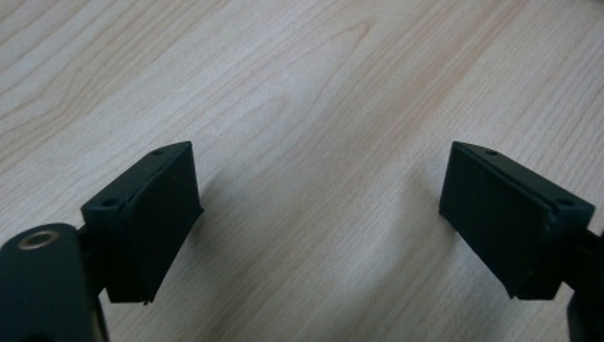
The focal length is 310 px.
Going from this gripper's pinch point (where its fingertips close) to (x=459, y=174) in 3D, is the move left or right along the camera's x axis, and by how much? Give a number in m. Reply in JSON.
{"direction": "right", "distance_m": 0.038}

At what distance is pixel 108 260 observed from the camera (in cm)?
6.1

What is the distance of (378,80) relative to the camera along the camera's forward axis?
116 millimetres

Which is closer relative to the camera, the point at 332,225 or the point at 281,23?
the point at 332,225

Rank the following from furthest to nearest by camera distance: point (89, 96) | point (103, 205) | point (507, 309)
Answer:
point (89, 96), point (507, 309), point (103, 205)

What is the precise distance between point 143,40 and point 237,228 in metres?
0.084

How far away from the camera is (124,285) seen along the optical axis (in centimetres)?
6.3

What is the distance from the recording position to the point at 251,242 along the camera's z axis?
9.6 cm

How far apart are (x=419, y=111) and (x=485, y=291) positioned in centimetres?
6.2

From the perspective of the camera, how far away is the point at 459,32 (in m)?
0.124

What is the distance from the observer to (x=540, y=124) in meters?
0.111

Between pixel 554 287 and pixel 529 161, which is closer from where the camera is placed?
pixel 554 287

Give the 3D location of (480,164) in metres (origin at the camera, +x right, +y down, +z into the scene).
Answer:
(0.044, -0.002, 0.075)

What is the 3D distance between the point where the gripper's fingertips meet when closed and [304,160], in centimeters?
0.5

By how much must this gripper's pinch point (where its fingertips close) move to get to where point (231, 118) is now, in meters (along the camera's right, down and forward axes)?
(-0.030, -0.014, 0.002)

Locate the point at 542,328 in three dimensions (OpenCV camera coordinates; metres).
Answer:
(0.070, 0.046, 0.090)

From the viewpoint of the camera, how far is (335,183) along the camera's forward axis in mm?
103

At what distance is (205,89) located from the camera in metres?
0.114

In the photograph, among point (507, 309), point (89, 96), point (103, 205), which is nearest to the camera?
point (103, 205)

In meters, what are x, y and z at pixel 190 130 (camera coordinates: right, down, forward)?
(-0.039, -0.014, 0.108)

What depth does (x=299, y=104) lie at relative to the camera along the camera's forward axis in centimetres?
11.2

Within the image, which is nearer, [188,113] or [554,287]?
[554,287]

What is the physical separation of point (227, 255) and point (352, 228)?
4.0 cm

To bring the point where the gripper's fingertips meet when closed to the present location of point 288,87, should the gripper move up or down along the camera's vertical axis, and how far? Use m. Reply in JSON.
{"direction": "up", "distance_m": 0.026}

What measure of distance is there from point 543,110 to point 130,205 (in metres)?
0.136

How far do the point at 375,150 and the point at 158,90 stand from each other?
0.081 meters

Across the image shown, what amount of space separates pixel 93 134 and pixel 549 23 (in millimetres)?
182
